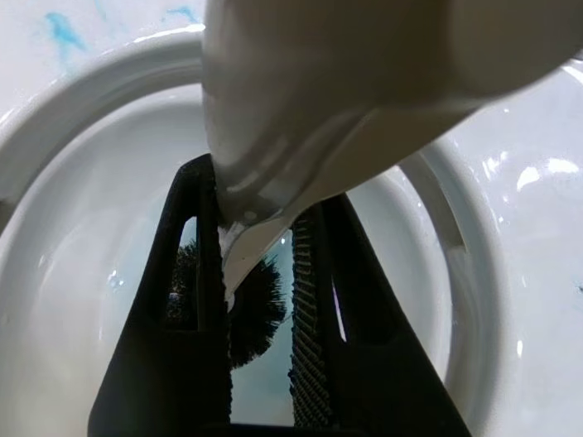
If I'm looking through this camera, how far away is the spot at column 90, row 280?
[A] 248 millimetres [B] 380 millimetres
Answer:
[B]
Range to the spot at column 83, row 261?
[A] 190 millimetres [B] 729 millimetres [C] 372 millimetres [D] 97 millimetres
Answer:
[C]
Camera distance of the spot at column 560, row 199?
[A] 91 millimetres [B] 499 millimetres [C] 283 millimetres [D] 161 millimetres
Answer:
[C]
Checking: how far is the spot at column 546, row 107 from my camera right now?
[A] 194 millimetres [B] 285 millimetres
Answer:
[B]
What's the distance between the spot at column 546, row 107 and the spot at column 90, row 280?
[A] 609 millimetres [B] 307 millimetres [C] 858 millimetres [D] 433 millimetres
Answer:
[B]
